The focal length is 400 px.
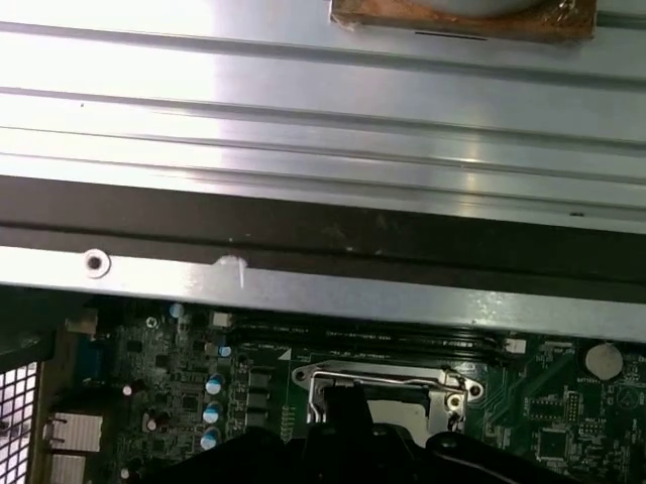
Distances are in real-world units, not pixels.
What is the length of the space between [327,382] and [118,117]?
19.8cm

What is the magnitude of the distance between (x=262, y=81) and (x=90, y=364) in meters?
0.186

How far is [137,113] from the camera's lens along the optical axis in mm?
241

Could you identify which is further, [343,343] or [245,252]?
[343,343]

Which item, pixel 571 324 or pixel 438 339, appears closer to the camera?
pixel 571 324

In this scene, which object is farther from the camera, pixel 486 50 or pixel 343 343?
pixel 486 50

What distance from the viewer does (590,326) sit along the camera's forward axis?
0.067 metres

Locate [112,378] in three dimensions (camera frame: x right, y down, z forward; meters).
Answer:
(-0.112, 0.071, 0.213)

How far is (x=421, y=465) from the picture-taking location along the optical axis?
0.095m

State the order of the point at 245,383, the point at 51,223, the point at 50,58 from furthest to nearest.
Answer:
the point at 50,58 > the point at 245,383 > the point at 51,223

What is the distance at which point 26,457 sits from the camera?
0.573ft

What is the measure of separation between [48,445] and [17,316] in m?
0.089

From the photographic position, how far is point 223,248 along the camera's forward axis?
2.64 inches

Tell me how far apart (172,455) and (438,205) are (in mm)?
211

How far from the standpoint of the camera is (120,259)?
0.067 m

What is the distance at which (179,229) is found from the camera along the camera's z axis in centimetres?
6.6

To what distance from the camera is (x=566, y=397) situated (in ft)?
0.707

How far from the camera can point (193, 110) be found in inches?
9.53

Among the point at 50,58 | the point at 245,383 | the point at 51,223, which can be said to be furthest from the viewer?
the point at 50,58

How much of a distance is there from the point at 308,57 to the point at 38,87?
0.164 m

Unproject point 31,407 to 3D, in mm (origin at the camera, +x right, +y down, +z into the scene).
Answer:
(-128, 72, 175)

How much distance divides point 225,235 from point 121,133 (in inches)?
8.40

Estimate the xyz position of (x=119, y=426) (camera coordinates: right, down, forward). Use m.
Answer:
(-0.105, 0.094, 0.207)
